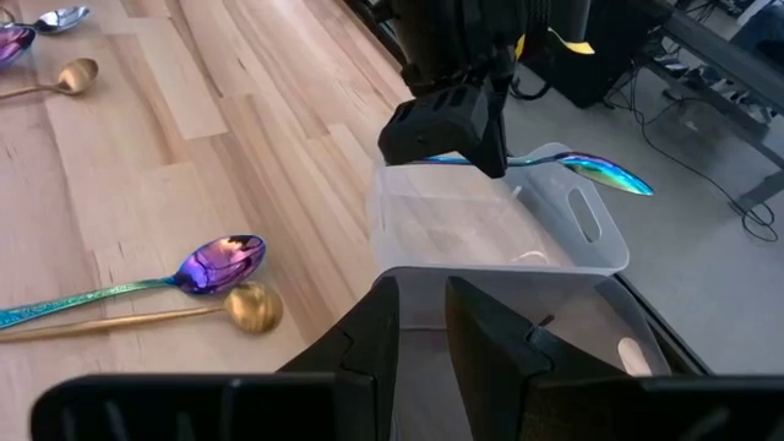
To put the gold stem located at (96, 325) at the image centre by sliding the object itself, should it move left or right? Format: JSON

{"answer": "right"}

Which vertical edge of the picture, right or left, is furthest from the gold stem located at (96, 325)? Format: JSON

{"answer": "right"}

Does a leftward nudge carry the teal handle located at (26, 312) toward the centre or away from the centre of the image? Format: JSON

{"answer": "away from the centre"}

If the camera image is displayed rotated a half-turn, which side, left or right, would the teal handle located at (26, 312) be on relative to the iridescent spoon located at (218, 265)? Format: JSON

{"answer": "right"}

